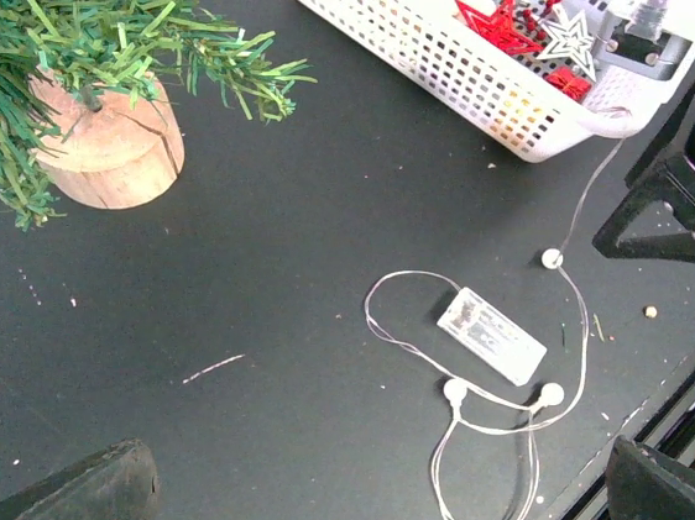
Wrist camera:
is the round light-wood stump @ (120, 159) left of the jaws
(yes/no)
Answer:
yes
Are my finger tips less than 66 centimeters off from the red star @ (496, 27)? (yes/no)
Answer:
yes
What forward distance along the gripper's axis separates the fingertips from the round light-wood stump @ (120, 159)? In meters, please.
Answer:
0.238 meters
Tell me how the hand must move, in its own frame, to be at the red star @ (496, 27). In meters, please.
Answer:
right by 0.097 meters, up by 0.105 meters, forward by 0.427 meters
